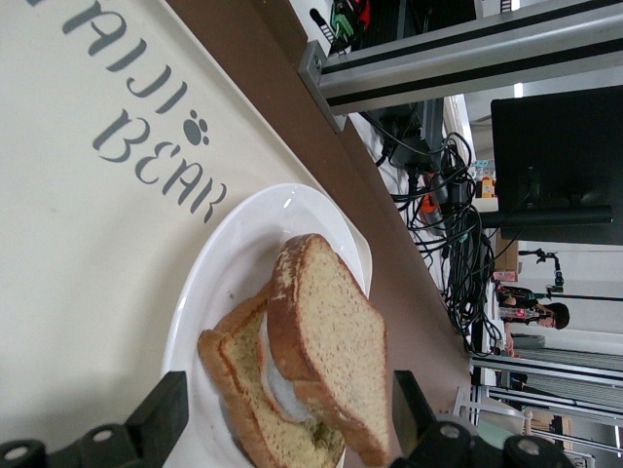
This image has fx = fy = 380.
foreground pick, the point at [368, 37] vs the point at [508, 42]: The point at [508, 42].
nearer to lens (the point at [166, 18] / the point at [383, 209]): The point at [166, 18].
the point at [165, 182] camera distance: 198 millimeters.
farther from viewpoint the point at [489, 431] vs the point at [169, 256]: The point at [489, 431].
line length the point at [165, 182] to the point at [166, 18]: 86 millimeters.
